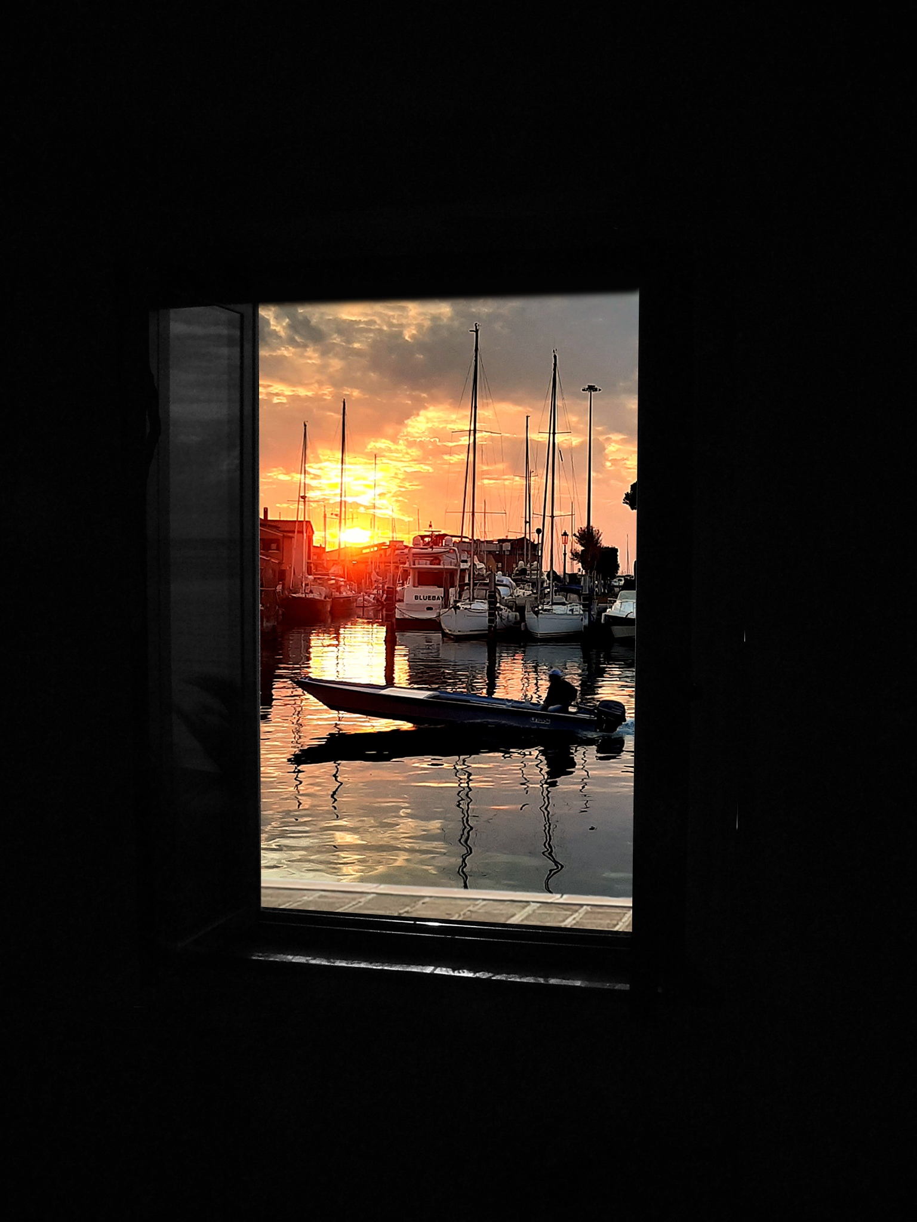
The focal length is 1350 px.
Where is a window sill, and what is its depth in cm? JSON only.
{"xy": [417, 950], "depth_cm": 245.3}
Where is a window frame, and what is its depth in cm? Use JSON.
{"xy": [655, 656], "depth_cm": 241.9}
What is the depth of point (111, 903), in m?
2.456
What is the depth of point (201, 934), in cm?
246.5
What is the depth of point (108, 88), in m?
2.441
